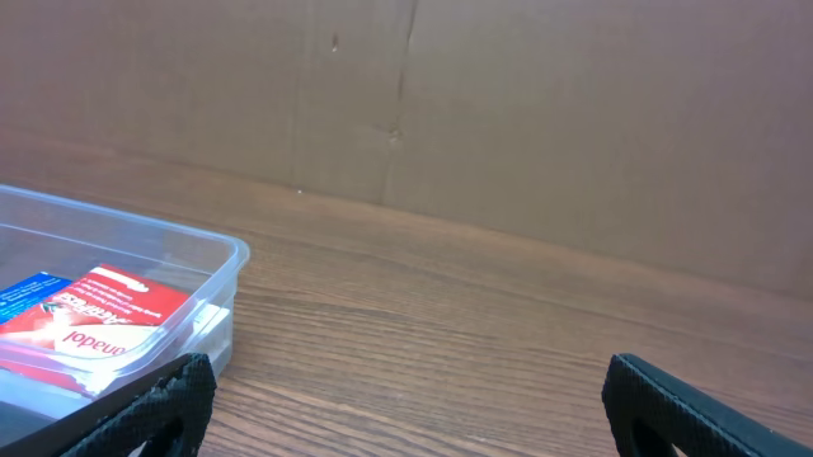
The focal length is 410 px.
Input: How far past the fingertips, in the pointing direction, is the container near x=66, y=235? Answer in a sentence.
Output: In the pointing direction, the distance still to close between the jaws and the container near x=66, y=235 is 215 millimetres.
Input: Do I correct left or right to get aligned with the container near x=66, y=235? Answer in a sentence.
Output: The lateral correction needed for the container near x=66, y=235 is to the left.
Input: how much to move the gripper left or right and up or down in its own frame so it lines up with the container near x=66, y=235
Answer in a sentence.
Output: Aligning the claw with the container near x=66, y=235 in the tool frame takes 266 millimetres to the left and 68 millimetres down.
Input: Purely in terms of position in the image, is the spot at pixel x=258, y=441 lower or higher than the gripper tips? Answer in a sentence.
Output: In the image, the spot at pixel x=258, y=441 appears lower than the gripper tips.
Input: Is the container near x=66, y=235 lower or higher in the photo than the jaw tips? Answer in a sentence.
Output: In the photo, the container near x=66, y=235 appears higher than the jaw tips.
